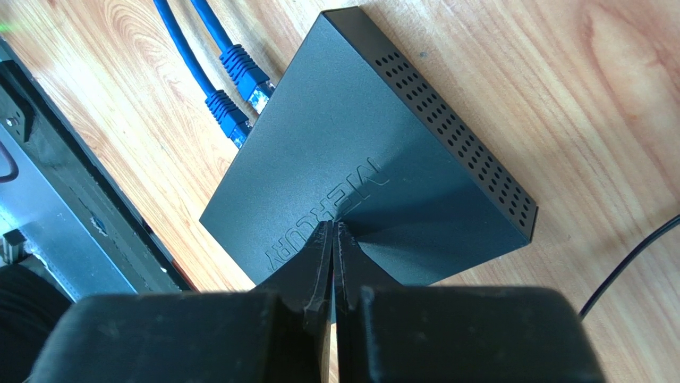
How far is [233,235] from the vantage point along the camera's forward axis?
0.658 ft

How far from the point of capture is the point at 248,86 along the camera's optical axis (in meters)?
0.150

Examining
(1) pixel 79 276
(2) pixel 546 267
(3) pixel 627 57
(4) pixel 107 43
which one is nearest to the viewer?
(3) pixel 627 57

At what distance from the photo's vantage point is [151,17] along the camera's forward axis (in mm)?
189

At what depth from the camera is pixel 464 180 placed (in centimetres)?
10.8

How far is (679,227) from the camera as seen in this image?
10.6 centimetres

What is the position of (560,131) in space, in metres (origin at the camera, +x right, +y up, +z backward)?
(0.073, 0.019, -0.111)

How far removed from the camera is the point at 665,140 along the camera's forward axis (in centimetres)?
9.8

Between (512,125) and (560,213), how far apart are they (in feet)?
0.121

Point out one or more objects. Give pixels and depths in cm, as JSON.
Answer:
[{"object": "switch", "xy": [383, 152], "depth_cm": 12.0}]

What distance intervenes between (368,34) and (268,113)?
0.050m

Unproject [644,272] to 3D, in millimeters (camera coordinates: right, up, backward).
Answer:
(106, -28, -117)

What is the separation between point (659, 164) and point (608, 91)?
1.07 inches

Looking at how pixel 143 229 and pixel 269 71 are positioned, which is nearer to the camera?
pixel 269 71

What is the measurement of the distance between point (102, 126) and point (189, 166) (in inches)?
4.36

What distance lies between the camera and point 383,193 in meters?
0.128

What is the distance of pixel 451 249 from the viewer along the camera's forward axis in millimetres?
123

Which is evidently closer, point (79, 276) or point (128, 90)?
point (128, 90)
